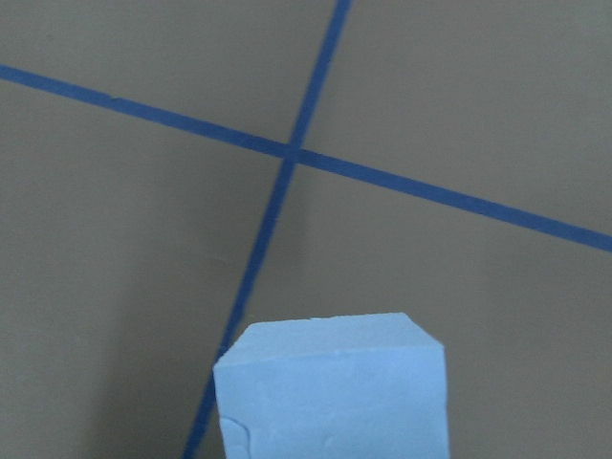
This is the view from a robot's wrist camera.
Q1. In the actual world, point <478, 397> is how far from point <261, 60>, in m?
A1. About 0.267 meters

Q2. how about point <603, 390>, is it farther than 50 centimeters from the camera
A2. No

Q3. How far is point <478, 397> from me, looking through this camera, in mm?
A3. About 286 millimeters

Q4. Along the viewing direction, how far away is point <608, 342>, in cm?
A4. About 28.1 centimeters

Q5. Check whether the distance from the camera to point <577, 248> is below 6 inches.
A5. No

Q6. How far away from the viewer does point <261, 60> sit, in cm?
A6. About 30.8 centimeters

